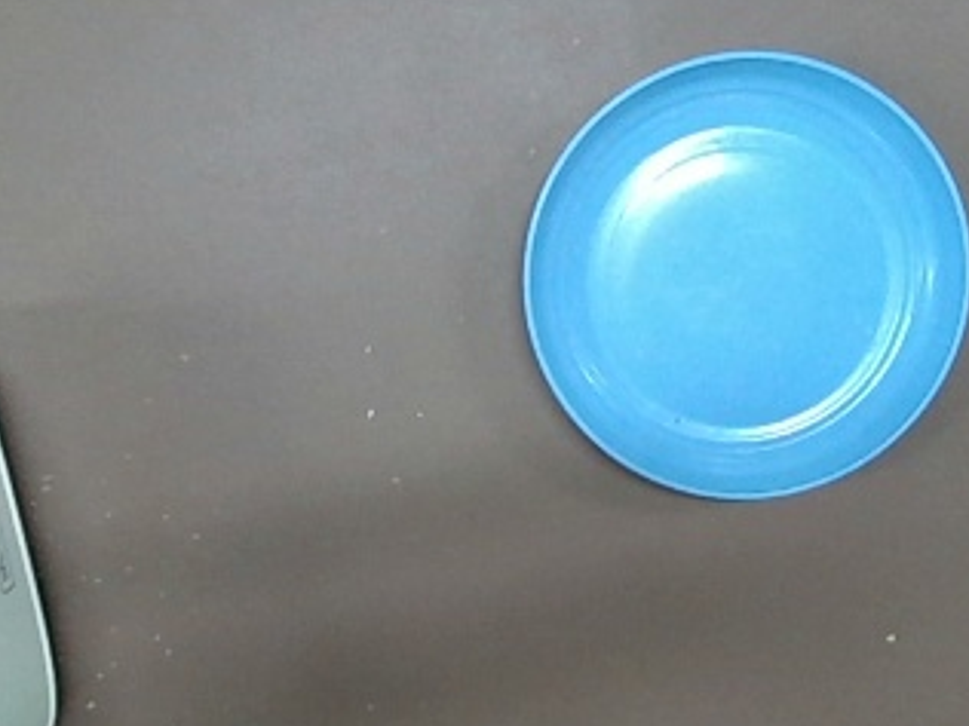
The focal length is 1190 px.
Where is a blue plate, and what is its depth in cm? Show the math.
Pixel: (746, 255)
Endpoints: (588, 434), (907, 116)
Span in pixels = sqrt((907 - 588)^2 + (434 - 116)^2) = 450 px
Physical span ≈ 19.8 cm
Distance from the camera = focal length * physical span / span in pixels = 1190 * 19.8 / 450 = 52.4 cm
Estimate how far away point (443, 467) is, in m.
0.560
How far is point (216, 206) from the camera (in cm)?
55.1
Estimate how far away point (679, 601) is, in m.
0.564
